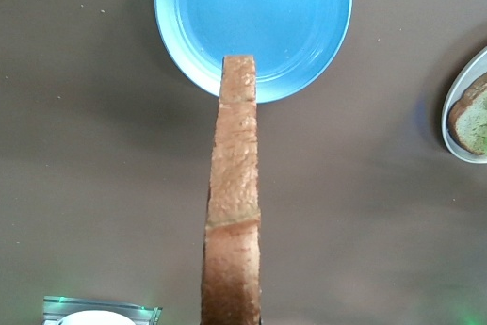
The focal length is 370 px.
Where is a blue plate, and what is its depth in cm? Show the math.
Position in the image: (253, 20)
Edges: (157, 26), (348, 26)
Span in the image = 348 - 157 = 191 px
Actual span ~ 19.6 cm
Distance from the camera = focal length * actual span / span in the image = 370 * 19.6 / 191 = 38.0 cm
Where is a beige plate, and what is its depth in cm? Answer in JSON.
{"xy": [459, 149], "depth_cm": 51.4}
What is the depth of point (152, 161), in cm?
47.7
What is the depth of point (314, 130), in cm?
48.6
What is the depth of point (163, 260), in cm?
59.0
